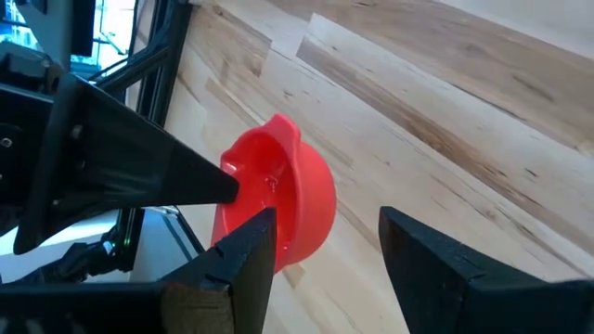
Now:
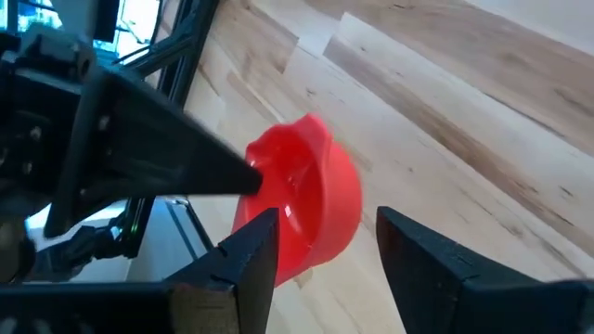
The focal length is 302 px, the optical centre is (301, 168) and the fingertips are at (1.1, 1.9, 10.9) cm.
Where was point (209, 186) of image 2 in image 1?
[186, 195]
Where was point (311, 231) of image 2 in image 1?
[288, 230]
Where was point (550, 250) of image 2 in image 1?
[521, 230]
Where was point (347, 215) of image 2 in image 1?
[322, 212]
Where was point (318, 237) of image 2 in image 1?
[295, 235]
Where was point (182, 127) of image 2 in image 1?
[154, 134]
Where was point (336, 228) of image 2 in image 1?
[311, 225]
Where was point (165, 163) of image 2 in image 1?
[140, 173]
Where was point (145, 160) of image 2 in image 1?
[119, 169]
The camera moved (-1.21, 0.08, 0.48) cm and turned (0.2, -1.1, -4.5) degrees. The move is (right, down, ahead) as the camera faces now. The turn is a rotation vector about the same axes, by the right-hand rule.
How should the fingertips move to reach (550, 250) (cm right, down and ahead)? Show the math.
Match in image 1: (521, 230)
Lens distortion: small
Corrected for the turn = (521, 230) rotated by (-0.2, 1.1, 4.5) degrees = (524, 250)
Parallax in x = 524 - 550 = -26 px
Pixels from centre = 524 - 301 = 223 px
Depth = (focal length · move right - pixels from centre · move ahead) / parallax = (302 · (-1.21) - 223 · 0.48) / (-26) = (-365.42 - 107.04) / (-26) = -472.46 / (-26) = 18.2 cm
Right of the camera ≈ 15.2 cm
Down from the camera ≈ 5.0 cm
Offset = (right, down, depth) - fingertips = (15.2, 5.0, 18.2) - (1.1, 1.9, 10.9) = (14.1, 3.1, 7.3) cm
Between the fingers? no
